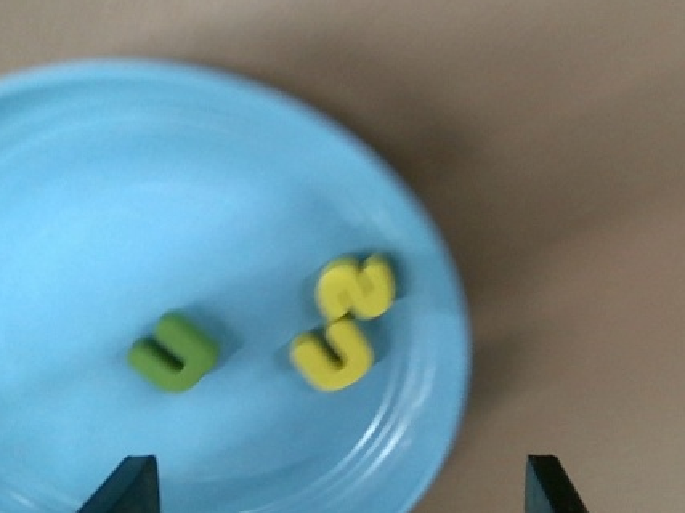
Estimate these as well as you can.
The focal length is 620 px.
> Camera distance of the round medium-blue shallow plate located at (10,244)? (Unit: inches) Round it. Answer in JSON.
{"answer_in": 8}
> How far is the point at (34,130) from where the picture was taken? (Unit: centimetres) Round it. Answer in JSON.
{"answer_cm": 18}
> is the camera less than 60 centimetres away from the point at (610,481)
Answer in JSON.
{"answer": true}
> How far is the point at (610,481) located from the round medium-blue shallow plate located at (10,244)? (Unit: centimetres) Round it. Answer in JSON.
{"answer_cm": 25}
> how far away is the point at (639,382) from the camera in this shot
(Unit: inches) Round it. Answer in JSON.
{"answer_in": 9}
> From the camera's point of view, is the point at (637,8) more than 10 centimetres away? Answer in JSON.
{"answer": true}
